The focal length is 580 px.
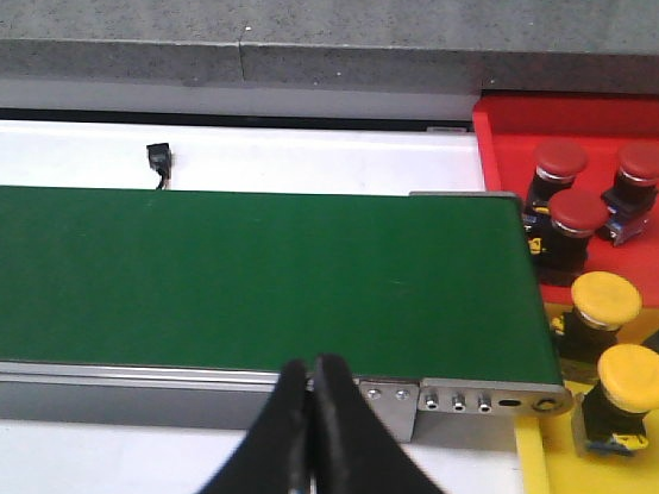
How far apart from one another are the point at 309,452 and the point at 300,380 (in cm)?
1.8

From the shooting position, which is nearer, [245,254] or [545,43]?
[245,254]

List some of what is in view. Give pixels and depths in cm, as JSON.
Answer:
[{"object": "small black sensor", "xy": [161, 157], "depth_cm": 55.0}, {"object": "red tray", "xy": [504, 127], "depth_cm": 57.2}]

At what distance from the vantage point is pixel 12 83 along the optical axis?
23.29 inches

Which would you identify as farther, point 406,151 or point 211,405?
point 406,151

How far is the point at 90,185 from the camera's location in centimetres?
54.6

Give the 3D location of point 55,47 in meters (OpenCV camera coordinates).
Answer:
(-0.253, -0.185, 0.537)

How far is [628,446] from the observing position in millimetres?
328

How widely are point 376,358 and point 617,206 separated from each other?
248 millimetres

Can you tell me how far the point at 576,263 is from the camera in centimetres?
41.8

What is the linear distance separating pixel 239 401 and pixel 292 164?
27.2cm

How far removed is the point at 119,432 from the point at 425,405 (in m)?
0.20

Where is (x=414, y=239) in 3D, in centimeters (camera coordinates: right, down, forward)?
(5.7, -0.5, 39.2)

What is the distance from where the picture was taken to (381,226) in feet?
1.31

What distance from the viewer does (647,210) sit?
45.8cm

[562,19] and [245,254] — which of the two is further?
[562,19]

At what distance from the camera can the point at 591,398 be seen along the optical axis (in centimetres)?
34.3

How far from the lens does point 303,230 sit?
398 mm
